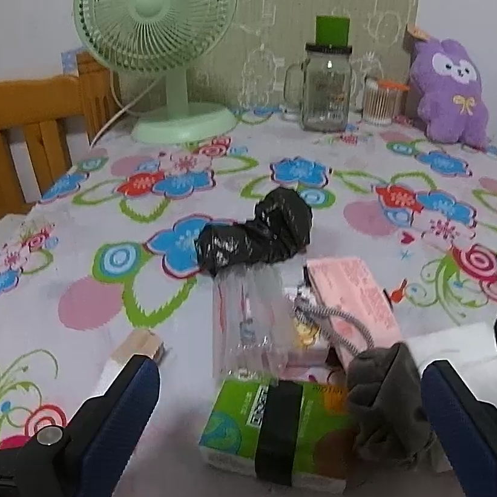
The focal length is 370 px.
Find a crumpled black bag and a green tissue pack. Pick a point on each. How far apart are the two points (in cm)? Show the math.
Crumpled black bag: at (255, 232), depth ≈ 28.8 cm
Green tissue pack: at (279, 432), depth ≈ 16.0 cm
Gap in the image plane ≈ 10.3 cm
Depth gap = 28.8 - 16.0 = 12.8 cm
Straight-line distance = √(gap in the image plane² + depth gap²) = √(10.3² + 12.8²) = 16.4 cm
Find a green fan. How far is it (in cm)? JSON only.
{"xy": [158, 29], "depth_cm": 37.3}
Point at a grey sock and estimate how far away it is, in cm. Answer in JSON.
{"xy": [388, 399], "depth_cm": 14.4}
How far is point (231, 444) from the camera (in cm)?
15.6
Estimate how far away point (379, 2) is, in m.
0.545
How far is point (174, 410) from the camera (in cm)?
19.2
